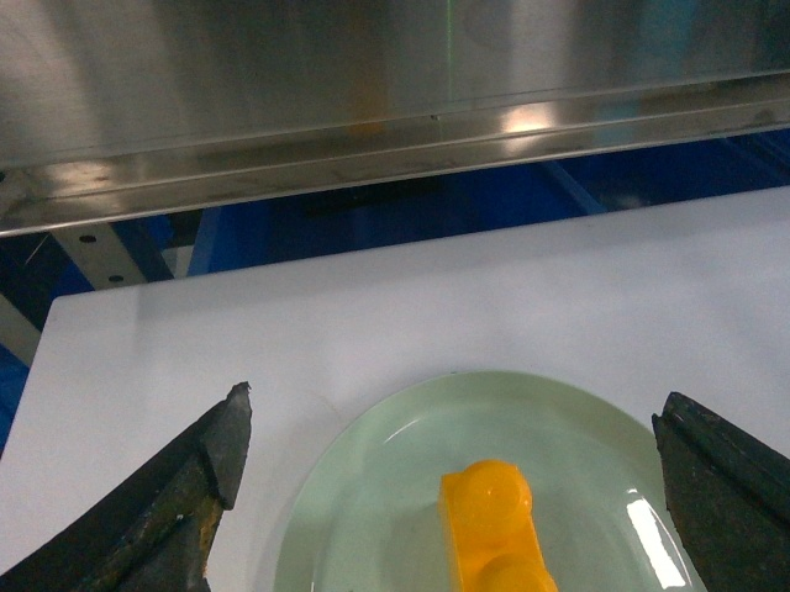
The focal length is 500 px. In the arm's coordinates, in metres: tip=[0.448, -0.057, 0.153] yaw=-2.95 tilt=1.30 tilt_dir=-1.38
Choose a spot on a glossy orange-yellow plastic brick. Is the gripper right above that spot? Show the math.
Glossy orange-yellow plastic brick: pixel (491, 545)
Going straight down, the gripper lands at: (445, 551)
Error right in the image ≈ 0.015 m
Error up in the image ≈ 0.000 m
Image right, in the arm's axes = (cos(yaw), sin(yaw)) = (cos(-2.95), sin(-2.95)) = (-0.982, -0.190)
Image up, in the arm's axes = (-sin(yaw), cos(yaw)) = (0.190, -0.982)
Move = error right · image right + error up · image up = 0.015 · (-0.982, -0.190) + 0.000 · (0.190, -0.982) = (-0.015, -0.003) m
New position = tip + move = (0.448, -0.057) + (-0.015, -0.003) = (0.433, -0.060) m
Distance to move = √((-0.015)² + (-0.003)²) = 0.015 m
Lined up (within 0.02 m)? 0.015 < 0.02, so yes
